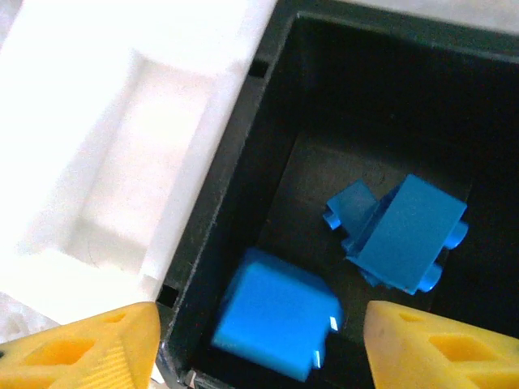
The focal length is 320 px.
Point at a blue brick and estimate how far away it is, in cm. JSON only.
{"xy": [280, 311], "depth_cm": 13.6}
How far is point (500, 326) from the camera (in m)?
0.10
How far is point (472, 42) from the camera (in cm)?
10.5
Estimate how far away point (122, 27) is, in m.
0.18
